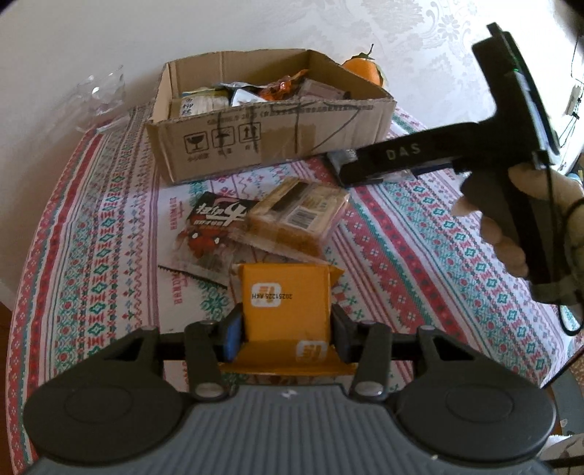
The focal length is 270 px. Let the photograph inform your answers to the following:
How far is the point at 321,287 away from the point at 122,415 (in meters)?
0.102

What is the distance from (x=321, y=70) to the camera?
380 millimetres

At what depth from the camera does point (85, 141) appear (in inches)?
12.66

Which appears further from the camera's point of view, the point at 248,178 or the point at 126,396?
the point at 248,178

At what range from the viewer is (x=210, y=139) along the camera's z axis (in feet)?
0.719

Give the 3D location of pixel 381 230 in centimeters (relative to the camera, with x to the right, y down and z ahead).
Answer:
(7.8, -1.2, 22.1)

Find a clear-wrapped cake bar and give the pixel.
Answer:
[299,216]

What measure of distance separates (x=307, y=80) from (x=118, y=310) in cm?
36.3

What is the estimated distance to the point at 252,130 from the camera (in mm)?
228

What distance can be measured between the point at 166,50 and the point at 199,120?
11.21 inches

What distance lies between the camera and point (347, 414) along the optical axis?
2.05 inches

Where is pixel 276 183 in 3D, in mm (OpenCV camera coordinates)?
(-12, -57, 252)

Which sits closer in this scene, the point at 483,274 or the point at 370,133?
the point at 483,274

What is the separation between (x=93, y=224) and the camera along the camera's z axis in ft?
0.691

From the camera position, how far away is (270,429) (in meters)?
0.048

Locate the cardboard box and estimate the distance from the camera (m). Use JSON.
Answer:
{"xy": [270, 137], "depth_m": 0.240}

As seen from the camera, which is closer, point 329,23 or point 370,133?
point 370,133

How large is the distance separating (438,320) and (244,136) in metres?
0.219

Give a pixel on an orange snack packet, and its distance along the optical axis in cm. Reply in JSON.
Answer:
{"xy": [287, 298], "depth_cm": 12.9}

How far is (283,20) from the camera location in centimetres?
35.3
